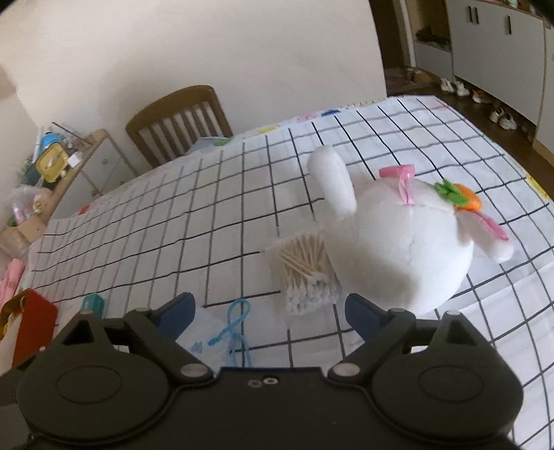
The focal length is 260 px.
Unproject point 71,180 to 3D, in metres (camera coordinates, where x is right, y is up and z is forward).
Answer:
(-0.722, 0.201, 0.709)

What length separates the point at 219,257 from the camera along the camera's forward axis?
10.52 inches

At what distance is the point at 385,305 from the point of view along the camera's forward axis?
0.143 meters

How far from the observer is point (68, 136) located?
84.2 centimetres

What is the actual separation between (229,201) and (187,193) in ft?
0.287

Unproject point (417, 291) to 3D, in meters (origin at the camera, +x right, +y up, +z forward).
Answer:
(0.085, -0.032, 0.131)

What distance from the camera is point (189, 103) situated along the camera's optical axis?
855 millimetres

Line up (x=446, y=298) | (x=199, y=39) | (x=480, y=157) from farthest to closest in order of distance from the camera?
(x=199, y=39)
(x=480, y=157)
(x=446, y=298)

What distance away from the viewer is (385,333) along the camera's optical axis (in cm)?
7.3

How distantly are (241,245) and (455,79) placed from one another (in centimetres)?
261.5

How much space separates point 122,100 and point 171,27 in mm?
390

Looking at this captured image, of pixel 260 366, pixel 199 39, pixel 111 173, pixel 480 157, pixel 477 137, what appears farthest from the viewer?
pixel 111 173

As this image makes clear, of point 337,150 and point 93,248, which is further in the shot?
point 93,248

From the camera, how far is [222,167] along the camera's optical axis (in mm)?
378

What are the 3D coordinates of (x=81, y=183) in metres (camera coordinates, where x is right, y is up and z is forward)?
(-0.711, 0.198, 0.758)

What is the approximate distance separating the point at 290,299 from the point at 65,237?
0.557 meters

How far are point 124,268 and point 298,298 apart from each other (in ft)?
0.837

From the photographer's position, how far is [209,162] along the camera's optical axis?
15.86 inches

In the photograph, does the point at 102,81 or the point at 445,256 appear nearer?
the point at 445,256

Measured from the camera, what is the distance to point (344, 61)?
898 millimetres

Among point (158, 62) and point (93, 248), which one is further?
point (158, 62)

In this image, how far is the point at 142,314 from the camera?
88 millimetres

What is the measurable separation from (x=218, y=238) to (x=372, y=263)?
189 millimetres
